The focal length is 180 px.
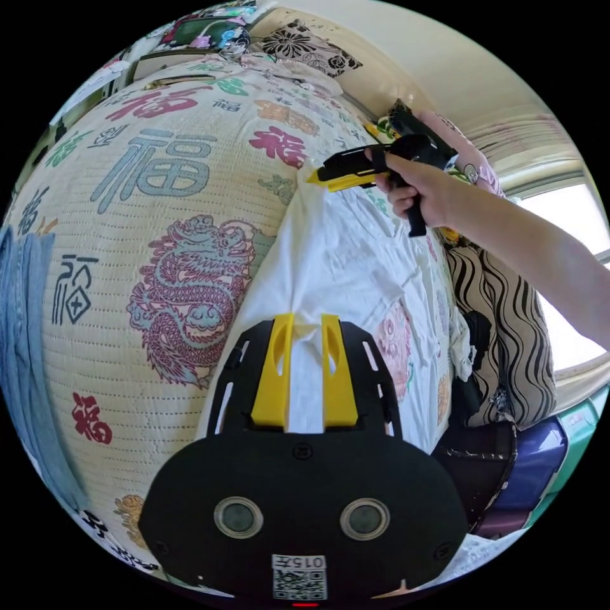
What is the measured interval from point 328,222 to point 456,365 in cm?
71.6

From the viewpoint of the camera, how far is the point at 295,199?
22.9cm

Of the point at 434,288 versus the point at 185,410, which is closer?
the point at 185,410

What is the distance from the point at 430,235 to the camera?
696 mm

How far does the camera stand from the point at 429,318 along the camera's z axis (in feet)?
1.412

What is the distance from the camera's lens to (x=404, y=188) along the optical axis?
0.158 metres

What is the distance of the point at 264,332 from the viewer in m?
0.102

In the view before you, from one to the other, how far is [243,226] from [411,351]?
37.3 centimetres

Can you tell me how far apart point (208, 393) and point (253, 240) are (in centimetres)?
15.9

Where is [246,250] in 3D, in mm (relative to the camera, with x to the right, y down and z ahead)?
(-66, -63, 175)

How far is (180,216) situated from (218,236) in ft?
0.159

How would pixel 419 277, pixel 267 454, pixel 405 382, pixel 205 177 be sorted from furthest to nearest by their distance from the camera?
pixel 419 277 > pixel 405 382 > pixel 205 177 > pixel 267 454

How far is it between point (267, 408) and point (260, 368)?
2.1cm

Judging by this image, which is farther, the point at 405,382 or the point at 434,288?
the point at 434,288

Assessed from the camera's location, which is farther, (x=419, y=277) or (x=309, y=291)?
(x=419, y=277)

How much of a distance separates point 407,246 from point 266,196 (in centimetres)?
39.3

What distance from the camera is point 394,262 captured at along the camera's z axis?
35.0 centimetres

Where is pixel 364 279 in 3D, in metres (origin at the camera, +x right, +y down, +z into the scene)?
(0.090, -0.051, 0.277)

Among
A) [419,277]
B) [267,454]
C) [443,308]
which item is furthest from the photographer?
[443,308]

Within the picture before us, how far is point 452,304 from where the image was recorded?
0.721 metres

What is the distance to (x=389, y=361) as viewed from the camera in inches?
10.99

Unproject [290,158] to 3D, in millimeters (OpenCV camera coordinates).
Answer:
(-31, -265, 242)

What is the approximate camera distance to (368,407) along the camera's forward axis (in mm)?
63
